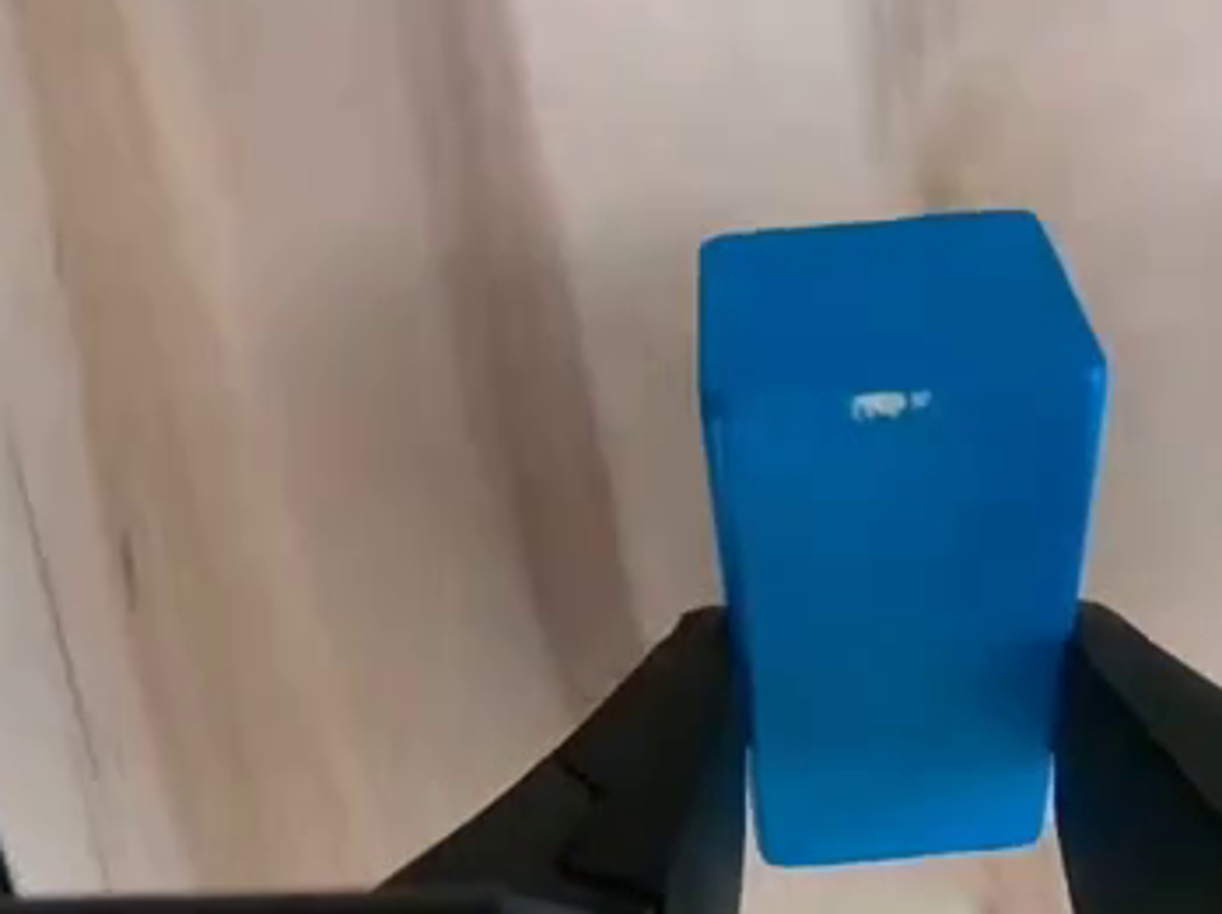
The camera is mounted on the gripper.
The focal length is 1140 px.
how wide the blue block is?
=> 2.7cm.
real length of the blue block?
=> 5.5cm.
